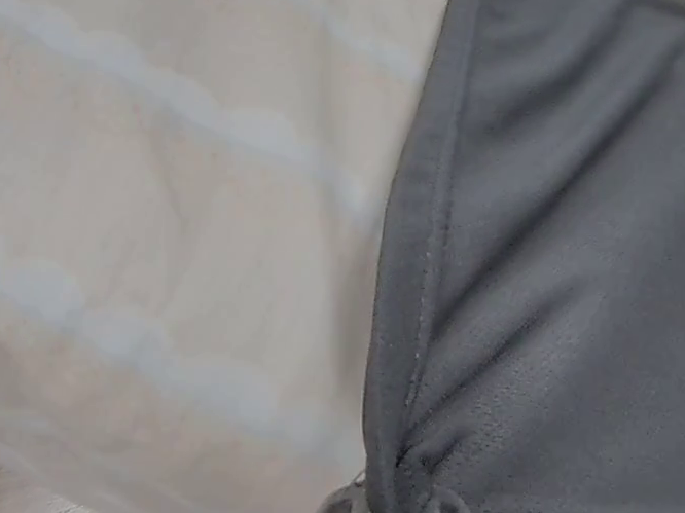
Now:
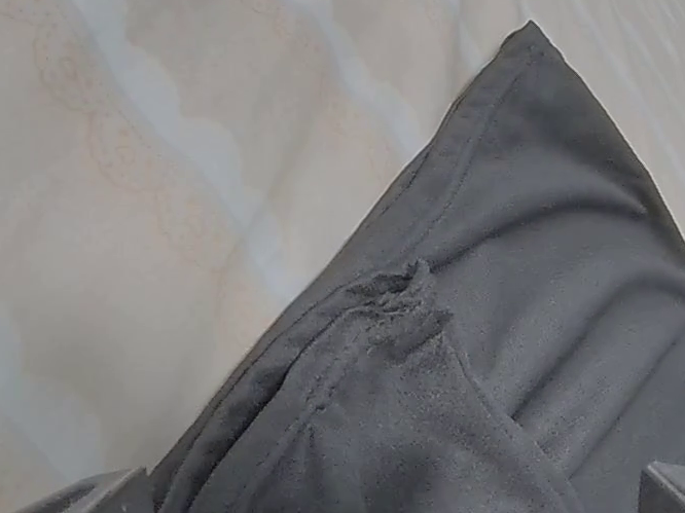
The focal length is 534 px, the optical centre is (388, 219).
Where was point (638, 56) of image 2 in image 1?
out of view
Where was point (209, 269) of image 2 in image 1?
[311, 42]
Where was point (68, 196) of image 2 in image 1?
[205, 21]
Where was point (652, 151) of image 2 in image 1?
out of view
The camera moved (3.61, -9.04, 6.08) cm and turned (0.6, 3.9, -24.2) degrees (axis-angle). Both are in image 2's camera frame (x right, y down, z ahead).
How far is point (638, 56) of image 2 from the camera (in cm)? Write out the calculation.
Same point in image 1: out of view, so can't triangulate
Estimated depth ~ 40.2 cm
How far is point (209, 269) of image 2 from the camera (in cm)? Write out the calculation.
Same point in image 1: (311, 42)
Lens distortion: small
With the camera's turn undone = (311, 42) rotated by (-0.6, -3.9, 24.2) degrees = (354, 23)
Shift in y = 23 - 269 = -246 px
Pixels from centre = 23 - 219 = -196 px
Depth = (focal length * move down - pixels from centre * move ahead) / shift = (534 * (-9.04) - (-196) * 6.08) / (-246) = (-4827.36 - (-1191.68)) / (-246) = -3635.68 / (-246) = 14.8 cm
